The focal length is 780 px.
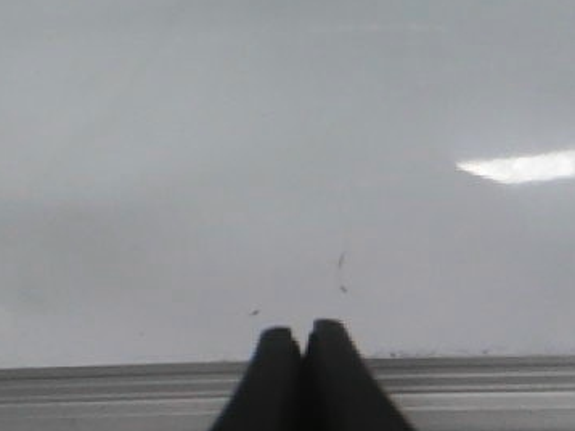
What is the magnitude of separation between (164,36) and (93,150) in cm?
3.3

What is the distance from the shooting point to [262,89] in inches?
7.29

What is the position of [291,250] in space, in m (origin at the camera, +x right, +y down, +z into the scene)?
(0.001, 0.008, 0.190)

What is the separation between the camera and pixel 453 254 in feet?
0.603

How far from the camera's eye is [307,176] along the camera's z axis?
0.612 ft

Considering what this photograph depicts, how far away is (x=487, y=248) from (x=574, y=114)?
0.118 ft

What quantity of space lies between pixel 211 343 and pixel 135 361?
0.020 m

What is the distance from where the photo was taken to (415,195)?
0.183m

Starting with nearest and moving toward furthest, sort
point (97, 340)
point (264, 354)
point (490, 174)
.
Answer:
point (264, 354)
point (490, 174)
point (97, 340)

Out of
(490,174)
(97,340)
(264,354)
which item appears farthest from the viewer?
(97,340)

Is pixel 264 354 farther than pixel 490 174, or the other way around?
pixel 490 174

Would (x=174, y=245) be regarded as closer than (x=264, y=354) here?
No

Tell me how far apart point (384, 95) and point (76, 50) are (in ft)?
0.248

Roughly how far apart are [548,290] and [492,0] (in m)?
0.067

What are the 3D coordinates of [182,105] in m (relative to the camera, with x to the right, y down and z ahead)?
(-0.025, -0.027, 0.189)

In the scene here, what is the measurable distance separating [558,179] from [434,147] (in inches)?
1.13

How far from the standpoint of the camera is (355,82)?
0.182 m

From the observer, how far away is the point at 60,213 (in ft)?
0.651

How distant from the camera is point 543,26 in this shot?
173mm

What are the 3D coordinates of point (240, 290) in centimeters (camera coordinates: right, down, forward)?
(-1.2, 1.8, 19.3)

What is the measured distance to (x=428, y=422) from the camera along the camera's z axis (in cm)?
18.6

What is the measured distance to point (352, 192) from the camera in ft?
0.609

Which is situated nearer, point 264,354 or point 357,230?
point 264,354
